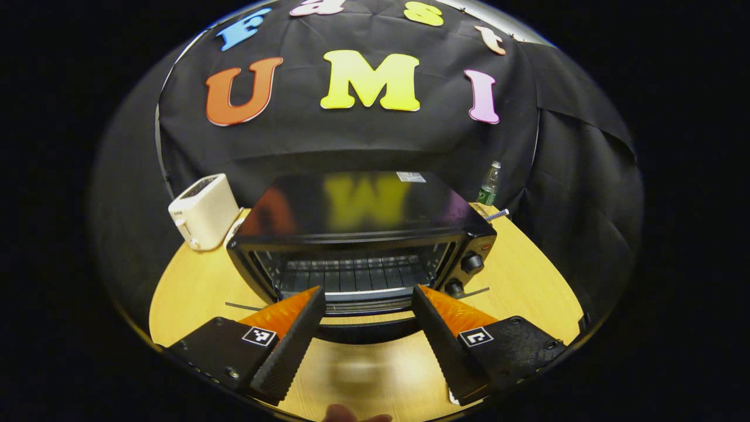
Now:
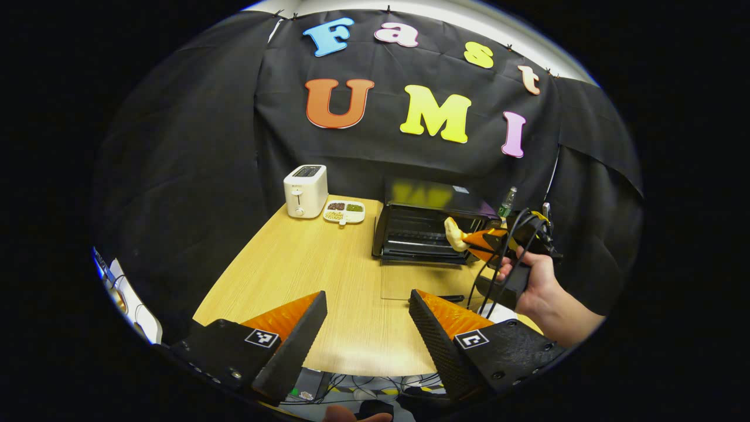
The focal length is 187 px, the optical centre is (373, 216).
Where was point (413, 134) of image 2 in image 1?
[341, 108]
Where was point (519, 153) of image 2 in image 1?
[494, 118]
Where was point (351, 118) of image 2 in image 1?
[255, 106]
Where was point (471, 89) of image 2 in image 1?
[417, 47]
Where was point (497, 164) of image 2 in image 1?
[466, 135]
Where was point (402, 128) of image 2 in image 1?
[324, 103]
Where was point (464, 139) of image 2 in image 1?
[415, 106]
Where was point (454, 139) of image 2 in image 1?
[400, 107]
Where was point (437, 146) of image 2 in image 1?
[378, 120]
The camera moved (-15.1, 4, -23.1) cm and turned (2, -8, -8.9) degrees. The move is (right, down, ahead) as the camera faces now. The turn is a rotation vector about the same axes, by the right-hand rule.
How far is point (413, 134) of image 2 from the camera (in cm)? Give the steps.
In image 1: (341, 108)
Lens distortion: too large to triangulate
Depth by eye ≈ 74.1 cm
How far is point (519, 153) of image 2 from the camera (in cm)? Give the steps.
In image 1: (494, 118)
Lens distortion: too large to triangulate
Depth by eye ≈ 69.3 cm
